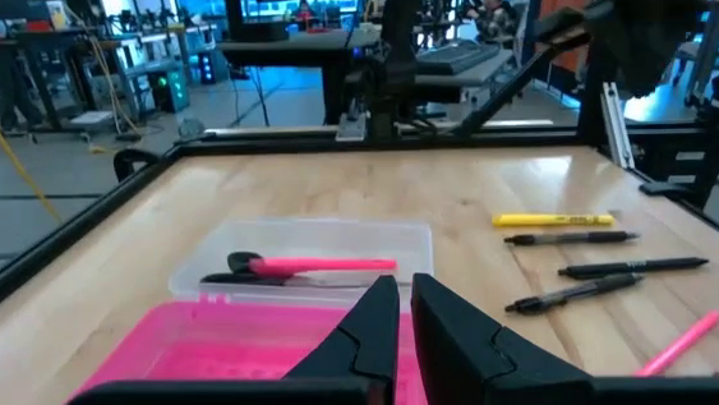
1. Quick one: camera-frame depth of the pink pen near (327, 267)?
38.3 centimeters
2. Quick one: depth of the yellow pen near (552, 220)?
46.7 centimeters
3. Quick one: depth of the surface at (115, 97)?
377.5 centimeters
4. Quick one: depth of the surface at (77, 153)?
348.2 centimeters
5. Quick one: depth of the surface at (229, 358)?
30.3 centimeters
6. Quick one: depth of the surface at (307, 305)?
30.3 centimeters
